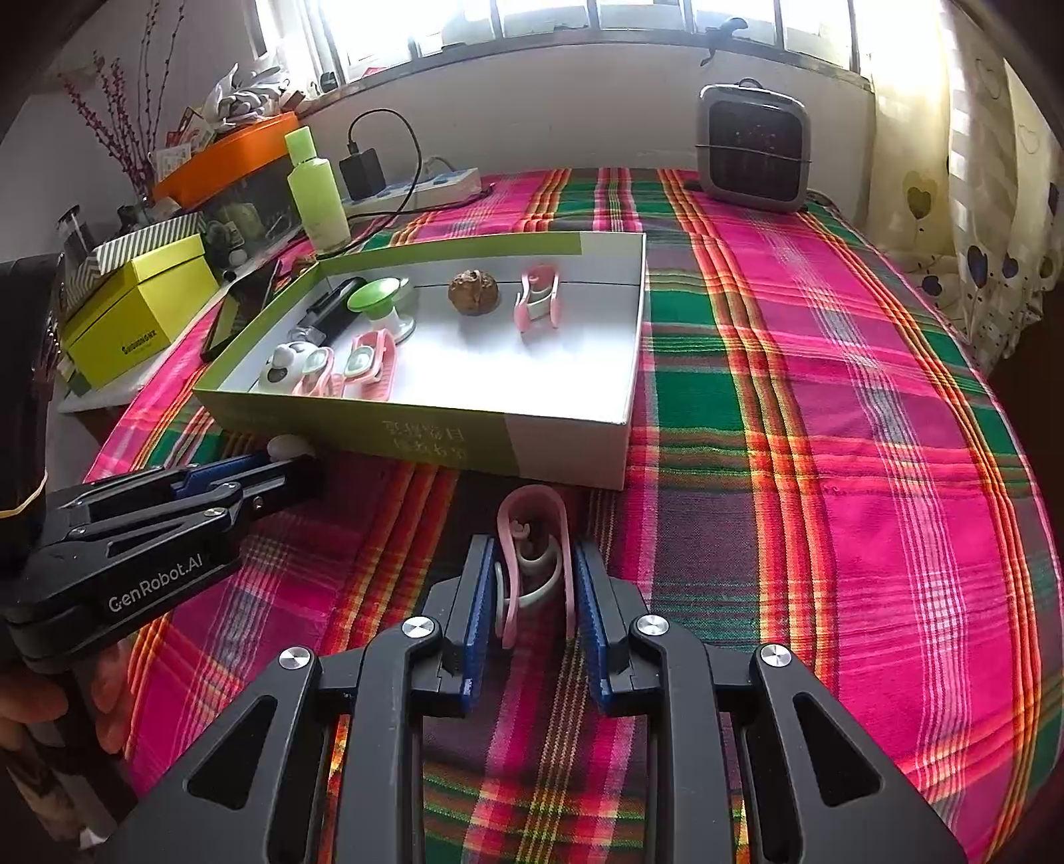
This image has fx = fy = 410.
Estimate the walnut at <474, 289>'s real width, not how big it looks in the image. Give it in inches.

Around 1.1 in across.

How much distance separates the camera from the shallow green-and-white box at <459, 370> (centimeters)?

I'd estimate 20.0 cm.

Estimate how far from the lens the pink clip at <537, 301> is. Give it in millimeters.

Depth: 207 mm.

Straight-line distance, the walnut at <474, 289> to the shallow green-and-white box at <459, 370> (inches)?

About 2.0 in.

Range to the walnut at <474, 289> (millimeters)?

Somewhere near 214 mm.

